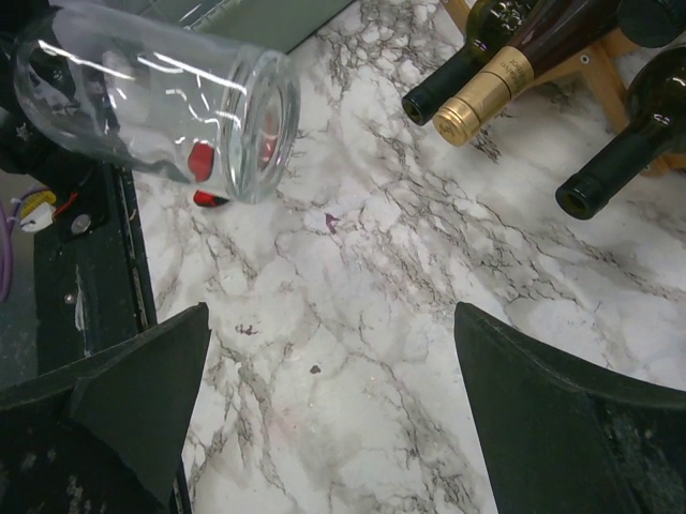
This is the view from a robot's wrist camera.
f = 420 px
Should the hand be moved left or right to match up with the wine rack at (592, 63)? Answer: Relative to the end effector, the wine rack at (592, 63) falls on the right.
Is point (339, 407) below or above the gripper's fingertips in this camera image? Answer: Point (339, 407) appears below the gripper's fingertips in the camera image.
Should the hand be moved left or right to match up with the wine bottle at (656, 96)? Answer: Relative to the end effector, the wine bottle at (656, 96) falls on the right.
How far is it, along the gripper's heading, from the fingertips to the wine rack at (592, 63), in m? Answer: The wine rack at (592, 63) lies ahead of the gripper tips, along the gripper axis, by 0.240 m.
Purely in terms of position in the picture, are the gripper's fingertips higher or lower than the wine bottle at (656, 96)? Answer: In the picture, the gripper's fingertips appear lower than the wine bottle at (656, 96).
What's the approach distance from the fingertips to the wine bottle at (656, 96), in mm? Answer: Looking down the gripper's axis, the fingertips are behind the wine bottle at (656, 96) by 180 mm.
